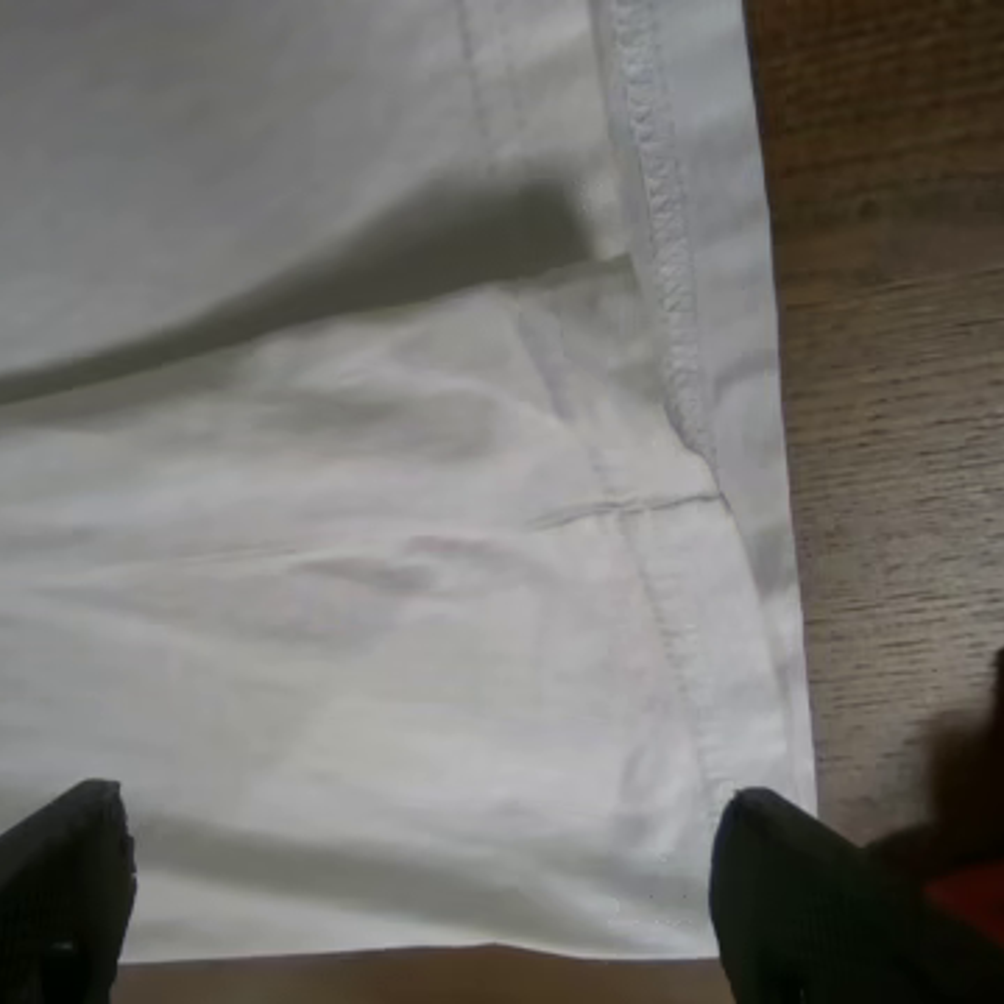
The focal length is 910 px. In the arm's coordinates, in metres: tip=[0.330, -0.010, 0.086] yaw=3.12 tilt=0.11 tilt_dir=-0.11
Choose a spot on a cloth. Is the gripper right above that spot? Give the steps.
Cloth: pixel (160, 422)
Going straight down, the gripper lands at: (476, 479)
Offset right in the image: about -0.066 m
Offset up in the image: about 0.009 m
Image right, in the arm's axes = (cos(yaw), sin(yaw)) = (cos(3.12), sin(3.12)) = (-1.000, 0.022)
Image up, in the arm's axes = (-sin(yaw), cos(yaw)) = (-0.022, -1.000)
Move = offset right * image right + offset up * image up = -0.066 * (-1.000, 0.022) + 0.009 * (-0.022, -1.000) = (0.066, -0.010) m
Goal = tip + move = (0.330, -0.010) + (0.066, -0.010) = (0.396, -0.020) m
Length of the move = sqrt(0.066^2 + (-0.010)^2) = 0.067 m
Lined up (within 0.02 m)? 0.067 >= 0.02, so no
